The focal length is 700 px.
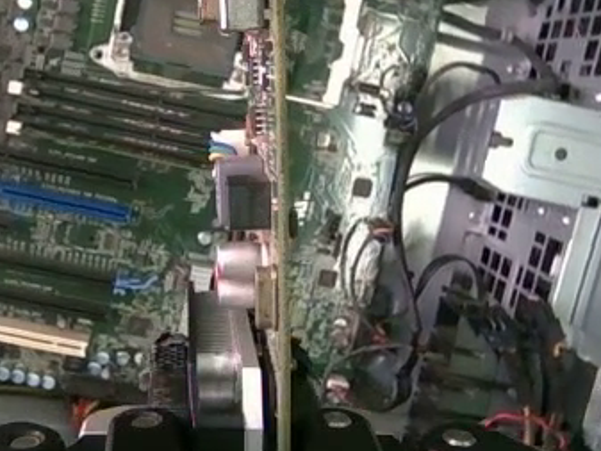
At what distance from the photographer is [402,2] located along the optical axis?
1.333 feet

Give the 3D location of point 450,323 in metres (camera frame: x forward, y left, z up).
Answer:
(0.388, -0.077, -0.050)

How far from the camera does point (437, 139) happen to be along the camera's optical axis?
0.436 m

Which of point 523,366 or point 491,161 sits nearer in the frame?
point 491,161

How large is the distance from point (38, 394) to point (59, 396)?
1.3 centimetres

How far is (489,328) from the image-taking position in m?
0.362

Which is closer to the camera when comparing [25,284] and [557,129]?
[557,129]

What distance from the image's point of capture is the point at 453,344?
38.1 centimetres

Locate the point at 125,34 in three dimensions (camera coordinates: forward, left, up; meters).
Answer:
(0.379, 0.098, 0.107)

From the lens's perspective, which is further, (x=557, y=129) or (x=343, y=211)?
(x=343, y=211)

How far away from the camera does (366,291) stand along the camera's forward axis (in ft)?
1.443

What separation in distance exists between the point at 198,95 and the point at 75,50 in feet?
0.245

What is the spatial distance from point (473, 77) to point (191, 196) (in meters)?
0.183

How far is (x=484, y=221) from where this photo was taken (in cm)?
45.6

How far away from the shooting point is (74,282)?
0.406m

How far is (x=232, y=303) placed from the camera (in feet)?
0.453

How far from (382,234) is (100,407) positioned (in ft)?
0.626

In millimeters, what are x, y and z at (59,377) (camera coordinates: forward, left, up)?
(415, 144, -91)

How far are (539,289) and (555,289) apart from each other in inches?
0.54

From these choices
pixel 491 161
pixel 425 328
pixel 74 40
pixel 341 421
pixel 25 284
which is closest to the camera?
pixel 341 421

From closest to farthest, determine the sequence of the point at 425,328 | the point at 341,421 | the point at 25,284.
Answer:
the point at 341,421
the point at 25,284
the point at 425,328

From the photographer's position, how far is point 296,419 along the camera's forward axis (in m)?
0.117
